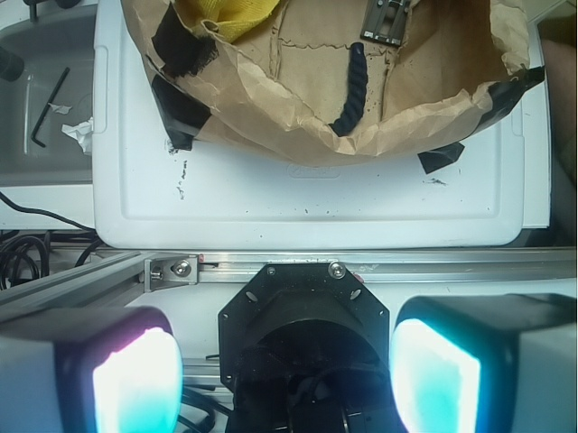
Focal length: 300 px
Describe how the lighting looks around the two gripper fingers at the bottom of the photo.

The inner faces of the fingers glow very brightly, with overexposed cyan and some pink light.

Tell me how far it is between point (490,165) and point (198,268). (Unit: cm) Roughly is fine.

30 centimetres.

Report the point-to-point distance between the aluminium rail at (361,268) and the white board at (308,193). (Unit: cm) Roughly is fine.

9 centimetres.

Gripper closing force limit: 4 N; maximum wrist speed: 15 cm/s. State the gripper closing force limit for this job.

4 N

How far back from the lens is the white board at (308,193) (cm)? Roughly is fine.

29 centimetres.

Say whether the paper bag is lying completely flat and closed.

No, the paper bag is standing open with things inside it.

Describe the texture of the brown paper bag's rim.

Crumpled and creased

